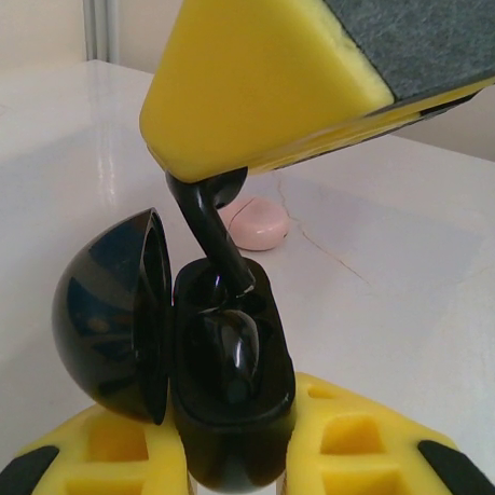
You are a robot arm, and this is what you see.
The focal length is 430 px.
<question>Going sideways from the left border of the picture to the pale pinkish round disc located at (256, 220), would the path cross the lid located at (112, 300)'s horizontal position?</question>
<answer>Yes.</answer>
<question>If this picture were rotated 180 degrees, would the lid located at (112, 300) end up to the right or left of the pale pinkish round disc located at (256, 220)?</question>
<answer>Right.</answer>
